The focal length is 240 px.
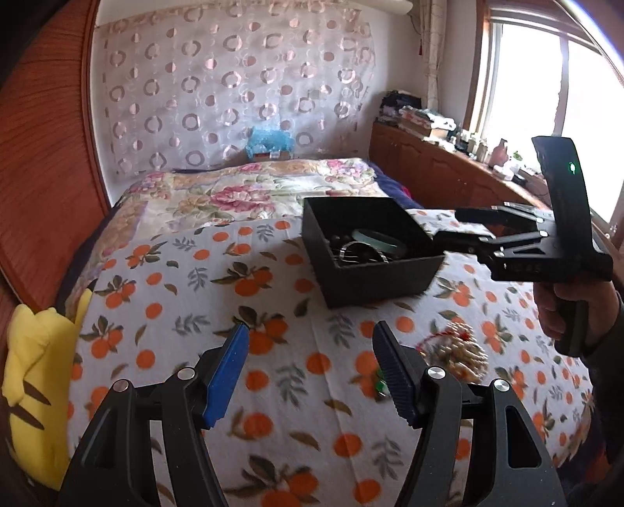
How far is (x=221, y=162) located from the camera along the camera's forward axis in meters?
1.775

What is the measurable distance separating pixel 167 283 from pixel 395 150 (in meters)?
2.032

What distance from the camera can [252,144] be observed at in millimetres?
1747

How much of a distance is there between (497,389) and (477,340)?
0.202 metres

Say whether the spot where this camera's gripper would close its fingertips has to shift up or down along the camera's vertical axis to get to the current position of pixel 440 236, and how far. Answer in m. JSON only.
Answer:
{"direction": "up", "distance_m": 0.059}

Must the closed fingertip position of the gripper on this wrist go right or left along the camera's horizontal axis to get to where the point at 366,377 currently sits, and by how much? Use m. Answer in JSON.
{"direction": "right", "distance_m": 0.046}

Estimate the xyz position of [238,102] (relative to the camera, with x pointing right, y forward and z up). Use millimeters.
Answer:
(-575, 1498, 1271)

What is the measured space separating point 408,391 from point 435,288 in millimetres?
231

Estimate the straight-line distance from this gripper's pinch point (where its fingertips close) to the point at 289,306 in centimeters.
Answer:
10.4

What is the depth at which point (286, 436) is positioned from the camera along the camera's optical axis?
0.141 meters

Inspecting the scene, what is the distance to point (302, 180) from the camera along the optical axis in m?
1.169

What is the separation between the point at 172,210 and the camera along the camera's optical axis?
894 mm

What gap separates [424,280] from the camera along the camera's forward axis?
242 millimetres

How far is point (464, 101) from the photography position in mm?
1313

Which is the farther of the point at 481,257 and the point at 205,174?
the point at 205,174

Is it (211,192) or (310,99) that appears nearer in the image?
(211,192)

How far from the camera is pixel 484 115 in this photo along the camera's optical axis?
4.205 feet

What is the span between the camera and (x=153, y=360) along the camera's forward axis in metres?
0.168

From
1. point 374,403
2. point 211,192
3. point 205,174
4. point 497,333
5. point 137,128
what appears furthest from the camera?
point 137,128

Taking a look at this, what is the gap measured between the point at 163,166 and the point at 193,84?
715 millimetres

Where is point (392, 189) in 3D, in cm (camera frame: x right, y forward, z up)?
(43.6, 120.3, 41.2)

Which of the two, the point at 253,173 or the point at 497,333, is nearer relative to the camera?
the point at 497,333

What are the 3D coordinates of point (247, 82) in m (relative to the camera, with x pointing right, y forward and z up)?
(-0.498, 1.405, 1.405)

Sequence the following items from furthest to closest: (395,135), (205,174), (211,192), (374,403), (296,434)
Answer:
(395,135)
(205,174)
(211,192)
(374,403)
(296,434)

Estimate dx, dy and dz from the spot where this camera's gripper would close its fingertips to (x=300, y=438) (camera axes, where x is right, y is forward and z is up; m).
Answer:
(-0.008, 0.011, -0.090)

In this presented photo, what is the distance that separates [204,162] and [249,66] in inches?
34.75

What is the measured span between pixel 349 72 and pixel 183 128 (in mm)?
1426
